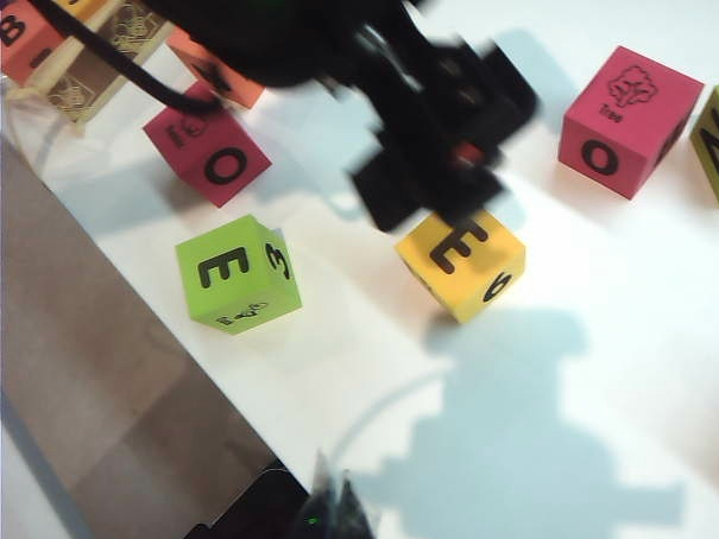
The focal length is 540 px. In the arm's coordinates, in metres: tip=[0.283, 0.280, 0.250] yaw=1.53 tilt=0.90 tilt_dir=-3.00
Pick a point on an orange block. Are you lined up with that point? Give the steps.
Orange block: at (220, 77)
Going straight down, the gripper lands at: (463, 478)
Offset right in the image ≈ -0.158 m
Offset up in the image ≈ 0.262 m
Image right, in the arm's axes = (cos(yaw), sin(yaw)) = (cos(1.53), sin(1.53)) = (0.041, 0.999)
Image up, in the arm's axes = (-sin(yaw), cos(yaw)) = (-0.999, 0.041)
Move = offset right · image right + offset up · image up = -0.158 · (0.041, 0.999) + 0.262 · (-0.999, 0.041) = (-0.268, -0.147) m
Goal = tip + move = (0.283, 0.280) + (-0.268, -0.147) = (0.015, 0.133) m
Distance to move = √((-0.268)² + (-0.147)²) = 0.306 m
Lined up (within 0.02 m)? 0.306 ≥ 0.02, so no
